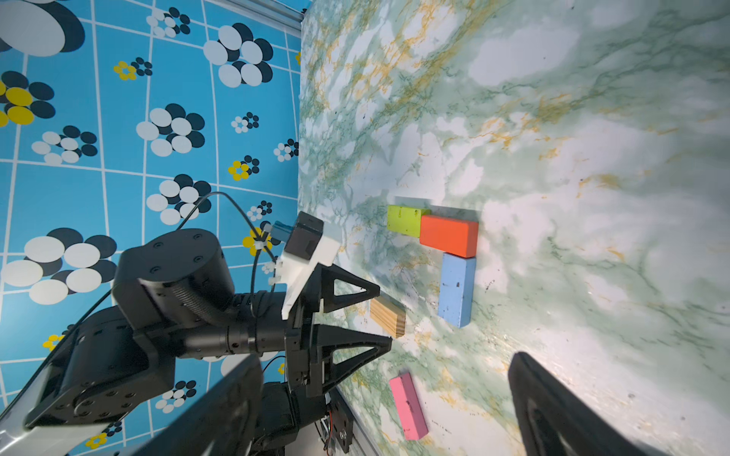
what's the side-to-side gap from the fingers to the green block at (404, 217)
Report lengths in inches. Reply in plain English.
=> 1.0 inches right, approximately.
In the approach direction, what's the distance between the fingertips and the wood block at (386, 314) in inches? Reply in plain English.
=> Still 6.6 inches.
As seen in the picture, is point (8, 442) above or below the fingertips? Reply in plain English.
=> Point (8, 442) appears below the fingertips in the picture.
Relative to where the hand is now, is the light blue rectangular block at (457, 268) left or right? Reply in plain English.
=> It's right for the light blue rectangular block at (457, 268).
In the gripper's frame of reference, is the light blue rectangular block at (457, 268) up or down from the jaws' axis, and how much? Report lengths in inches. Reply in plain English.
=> The gripper's vertical error to the light blue rectangular block at (457, 268), expressed in its own frame, is 1.8 inches down.
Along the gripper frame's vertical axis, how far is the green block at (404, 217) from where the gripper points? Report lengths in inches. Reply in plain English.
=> The up/down move of the end effector in its own frame that lines it up with the green block at (404, 217) is 1.2 inches down.
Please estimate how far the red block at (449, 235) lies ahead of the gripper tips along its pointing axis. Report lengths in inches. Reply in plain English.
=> Estimated 5.4 inches.
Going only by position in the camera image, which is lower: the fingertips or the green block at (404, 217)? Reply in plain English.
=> The fingertips are lower in the camera image.
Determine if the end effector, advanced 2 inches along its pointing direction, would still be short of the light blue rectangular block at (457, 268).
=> Yep
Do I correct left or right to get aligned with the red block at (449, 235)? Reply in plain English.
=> I'd say right.
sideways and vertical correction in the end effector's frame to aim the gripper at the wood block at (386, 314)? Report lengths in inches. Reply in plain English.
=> Aligning the claw with the wood block at (386, 314) in the gripper's own frame takes 0.3 inches right and 5.6 inches down.
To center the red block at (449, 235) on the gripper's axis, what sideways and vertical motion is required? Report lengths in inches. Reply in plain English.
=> The sideways and vertical offset from the gripper's axis to the red block at (449, 235) is 2.4 inches right and 0.9 inches down.
